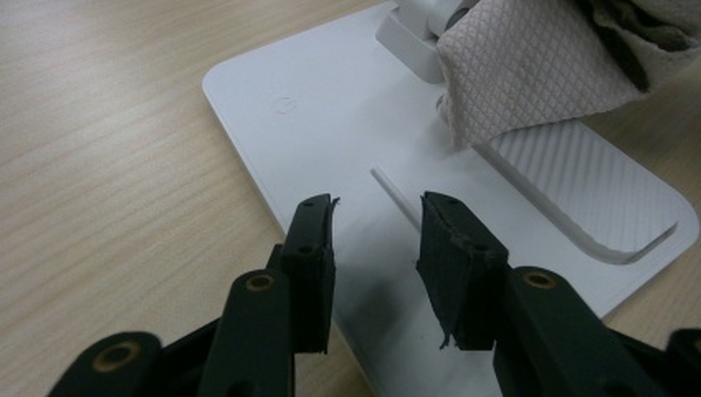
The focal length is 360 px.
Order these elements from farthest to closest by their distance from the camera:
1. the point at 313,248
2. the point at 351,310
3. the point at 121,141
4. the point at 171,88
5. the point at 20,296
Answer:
the point at 171,88 > the point at 121,141 > the point at 20,296 > the point at 351,310 > the point at 313,248

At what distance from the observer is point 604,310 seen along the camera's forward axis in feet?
0.322

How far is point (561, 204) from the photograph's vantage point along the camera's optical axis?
12.3 cm

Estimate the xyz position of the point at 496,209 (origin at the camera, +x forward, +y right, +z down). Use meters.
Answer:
(0.128, 0.053, 0.004)

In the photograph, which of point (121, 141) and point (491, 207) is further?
point (121, 141)

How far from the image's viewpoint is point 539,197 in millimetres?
129

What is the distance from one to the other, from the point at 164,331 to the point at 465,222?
0.098 m

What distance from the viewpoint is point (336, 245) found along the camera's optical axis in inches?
4.49

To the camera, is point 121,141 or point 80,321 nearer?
point 80,321

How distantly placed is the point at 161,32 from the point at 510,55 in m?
0.191

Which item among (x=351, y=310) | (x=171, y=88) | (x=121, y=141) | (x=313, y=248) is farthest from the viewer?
(x=171, y=88)

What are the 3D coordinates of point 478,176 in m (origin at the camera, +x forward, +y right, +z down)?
(0.141, 0.050, -0.009)

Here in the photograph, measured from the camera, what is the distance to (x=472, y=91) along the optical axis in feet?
0.445

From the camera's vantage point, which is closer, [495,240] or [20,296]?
[495,240]

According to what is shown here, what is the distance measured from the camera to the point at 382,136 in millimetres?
154

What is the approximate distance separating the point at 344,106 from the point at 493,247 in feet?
0.359

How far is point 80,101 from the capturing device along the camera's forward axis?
173 mm

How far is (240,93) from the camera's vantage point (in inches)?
6.49

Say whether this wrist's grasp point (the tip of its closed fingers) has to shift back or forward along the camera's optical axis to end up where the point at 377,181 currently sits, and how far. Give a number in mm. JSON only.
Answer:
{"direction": "forward", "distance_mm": 24}

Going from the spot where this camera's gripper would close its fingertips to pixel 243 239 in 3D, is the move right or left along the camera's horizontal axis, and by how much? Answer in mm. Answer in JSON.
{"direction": "left", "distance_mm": 49}

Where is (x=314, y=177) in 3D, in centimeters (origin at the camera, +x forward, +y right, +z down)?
(13.6, -1.3, -0.8)

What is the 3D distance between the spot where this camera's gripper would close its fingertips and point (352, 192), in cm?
2.3

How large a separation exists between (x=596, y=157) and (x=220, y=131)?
0.527 ft

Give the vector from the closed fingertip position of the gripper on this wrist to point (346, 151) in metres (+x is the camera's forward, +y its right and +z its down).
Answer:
(0.034, -0.011, -0.027)

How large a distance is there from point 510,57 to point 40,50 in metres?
0.240

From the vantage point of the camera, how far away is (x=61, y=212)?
5.43 inches

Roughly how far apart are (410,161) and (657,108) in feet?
0.445
